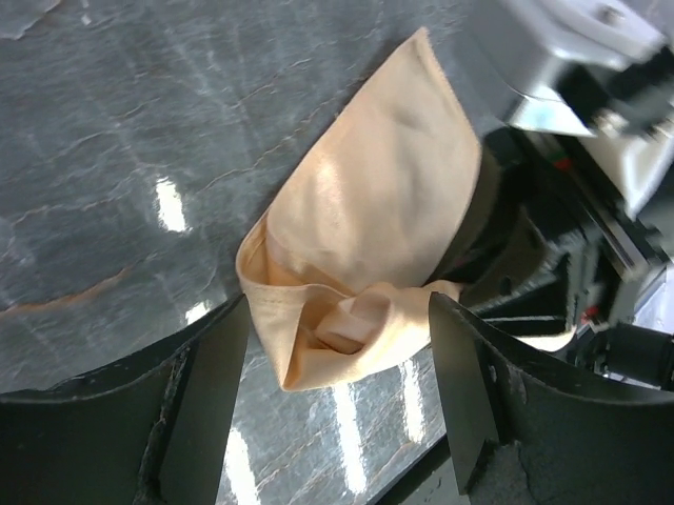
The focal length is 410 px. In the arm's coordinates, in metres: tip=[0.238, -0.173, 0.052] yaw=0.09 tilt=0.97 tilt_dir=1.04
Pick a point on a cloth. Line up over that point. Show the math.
Cloth: at (335, 263)
Where the gripper would land: (289, 290)
Offset right in the image ≈ 0.036 m
Offset up in the image ≈ 0.006 m
Image right, in the arm's axes = (cos(yaw), sin(yaw)) = (cos(0.09), sin(0.09)) = (0.996, 0.090)
Image up, in the arm's axes = (-sin(yaw), cos(yaw)) = (-0.090, 0.996)
Move = offset right · image right + offset up · image up = 0.036 · (0.996, 0.090) + 0.006 · (-0.090, 0.996) = (0.035, 0.009) m
Target = tip + move = (0.238, -0.173) + (0.035, 0.009) = (0.273, -0.164) m
Distance to move = √(0.035² + 0.009²) = 0.036 m
Lined up already (within 0.02 m)? 0.036 ≥ 0.02, so no
